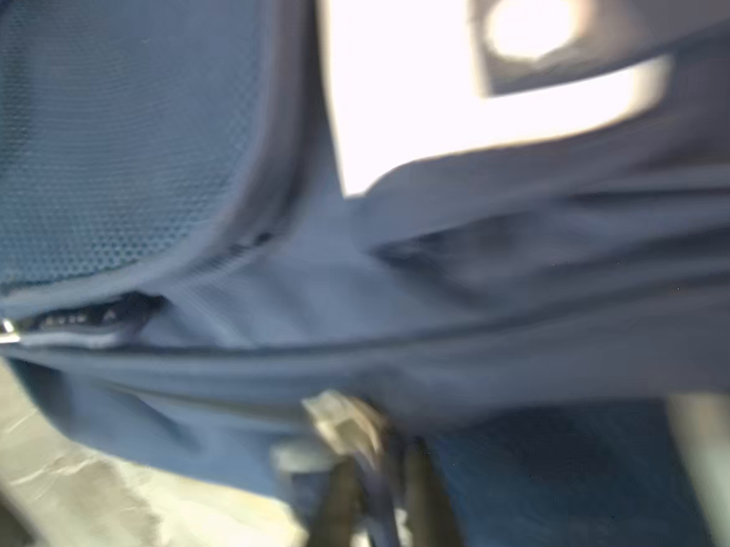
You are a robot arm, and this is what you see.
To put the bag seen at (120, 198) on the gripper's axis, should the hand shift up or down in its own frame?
You'd move up.
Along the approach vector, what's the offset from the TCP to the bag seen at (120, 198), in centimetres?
2.1 centimetres.
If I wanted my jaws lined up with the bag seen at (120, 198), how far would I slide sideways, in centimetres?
It's 5.4 centimetres left.
